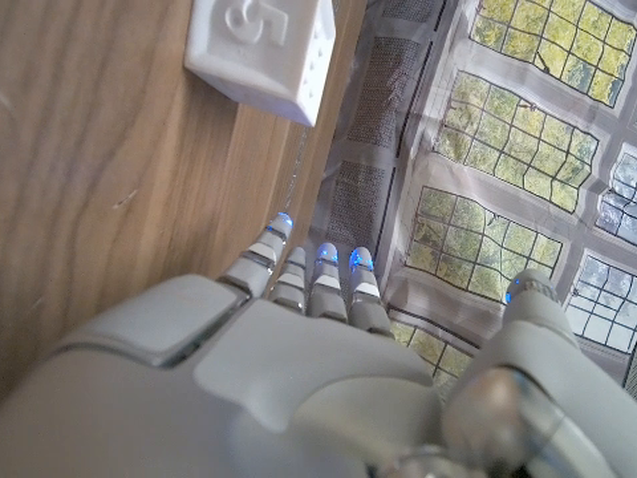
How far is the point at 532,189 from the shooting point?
0.561m

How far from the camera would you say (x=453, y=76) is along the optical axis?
565mm

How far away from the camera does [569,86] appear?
0.551m

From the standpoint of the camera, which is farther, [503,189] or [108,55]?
[503,189]

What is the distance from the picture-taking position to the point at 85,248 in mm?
123

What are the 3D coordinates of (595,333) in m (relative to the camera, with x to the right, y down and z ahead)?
(0.634, 0.201, 0.582)

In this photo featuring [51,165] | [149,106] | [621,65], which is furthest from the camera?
[621,65]

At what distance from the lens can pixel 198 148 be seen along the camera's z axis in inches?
6.92

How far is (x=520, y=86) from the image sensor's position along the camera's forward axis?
553 millimetres

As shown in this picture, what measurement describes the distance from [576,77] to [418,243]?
458 millimetres

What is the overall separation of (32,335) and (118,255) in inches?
1.47

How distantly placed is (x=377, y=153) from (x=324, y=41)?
18.15 inches

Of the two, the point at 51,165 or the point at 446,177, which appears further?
the point at 446,177

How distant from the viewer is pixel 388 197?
1.994 feet

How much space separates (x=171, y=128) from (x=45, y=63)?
0.185ft

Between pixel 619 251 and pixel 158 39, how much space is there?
34.29 inches

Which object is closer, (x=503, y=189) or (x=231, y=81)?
(x=231, y=81)

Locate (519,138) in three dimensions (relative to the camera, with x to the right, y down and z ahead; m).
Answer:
(0.413, -0.191, 0.556)

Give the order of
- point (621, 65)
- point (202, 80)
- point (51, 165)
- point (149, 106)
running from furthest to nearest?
point (621, 65) → point (202, 80) → point (149, 106) → point (51, 165)

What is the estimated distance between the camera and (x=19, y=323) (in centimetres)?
10.7

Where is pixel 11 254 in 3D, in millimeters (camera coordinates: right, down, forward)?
(-87, 4, 100)

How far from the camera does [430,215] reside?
57.7 centimetres

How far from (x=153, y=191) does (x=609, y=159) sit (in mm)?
831
